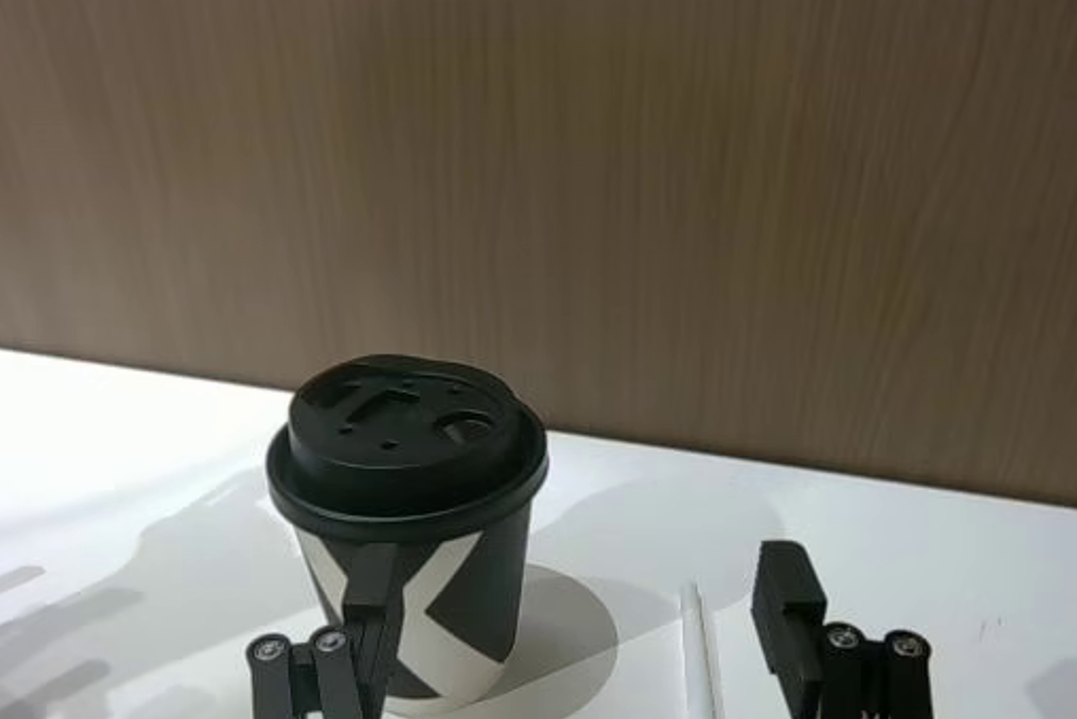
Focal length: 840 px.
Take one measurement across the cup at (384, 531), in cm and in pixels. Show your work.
True size: about 8.1 cm
Endpoints: (280, 512), (524, 557)
Size in pixels = sqrt((524 - 280)^2 + (557 - 512)^2) = 248 px
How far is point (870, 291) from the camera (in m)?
0.367
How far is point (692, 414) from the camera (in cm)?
42.6
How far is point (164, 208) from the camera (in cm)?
47.3
